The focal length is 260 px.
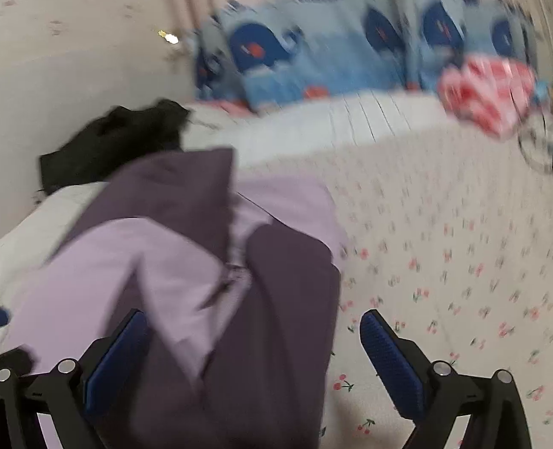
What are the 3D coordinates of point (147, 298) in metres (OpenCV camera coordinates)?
(-0.069, 0.040, 0.125)

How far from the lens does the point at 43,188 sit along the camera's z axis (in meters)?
0.618

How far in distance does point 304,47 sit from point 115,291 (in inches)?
41.60

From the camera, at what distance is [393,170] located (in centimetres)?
45.6

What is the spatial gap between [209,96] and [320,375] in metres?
1.237

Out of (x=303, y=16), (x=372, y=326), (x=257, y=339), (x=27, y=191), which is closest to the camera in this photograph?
(x=372, y=326)

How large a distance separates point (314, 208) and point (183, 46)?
49.09 inches

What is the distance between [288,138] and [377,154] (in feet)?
0.951

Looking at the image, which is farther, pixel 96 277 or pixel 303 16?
pixel 303 16

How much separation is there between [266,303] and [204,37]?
3.807ft

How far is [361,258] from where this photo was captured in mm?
296

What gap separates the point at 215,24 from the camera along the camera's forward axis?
0.823m

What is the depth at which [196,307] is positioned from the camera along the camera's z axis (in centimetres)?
13.8

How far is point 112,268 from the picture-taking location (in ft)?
0.440

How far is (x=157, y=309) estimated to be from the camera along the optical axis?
0.403 ft

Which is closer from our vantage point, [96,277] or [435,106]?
[96,277]

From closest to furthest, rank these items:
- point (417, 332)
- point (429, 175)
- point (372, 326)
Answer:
point (372, 326)
point (417, 332)
point (429, 175)

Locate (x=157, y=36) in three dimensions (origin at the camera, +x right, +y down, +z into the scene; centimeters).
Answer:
(-57.2, -97.9, 97.9)

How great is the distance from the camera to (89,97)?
0.850 meters

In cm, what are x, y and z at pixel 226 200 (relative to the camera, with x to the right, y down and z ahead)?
(-3.9, -1.9, 20.3)

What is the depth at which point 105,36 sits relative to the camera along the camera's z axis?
873mm

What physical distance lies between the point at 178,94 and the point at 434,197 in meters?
1.241

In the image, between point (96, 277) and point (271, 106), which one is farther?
point (271, 106)
